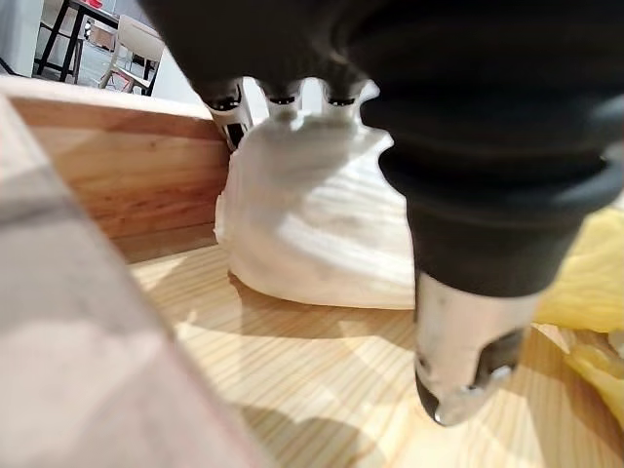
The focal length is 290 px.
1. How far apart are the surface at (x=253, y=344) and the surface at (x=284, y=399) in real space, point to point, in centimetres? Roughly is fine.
2
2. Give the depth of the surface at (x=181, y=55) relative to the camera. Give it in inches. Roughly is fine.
3
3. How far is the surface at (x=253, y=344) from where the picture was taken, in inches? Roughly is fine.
4
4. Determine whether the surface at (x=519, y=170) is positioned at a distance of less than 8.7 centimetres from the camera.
yep
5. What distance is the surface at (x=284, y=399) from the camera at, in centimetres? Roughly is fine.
9
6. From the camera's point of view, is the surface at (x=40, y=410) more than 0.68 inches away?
yep
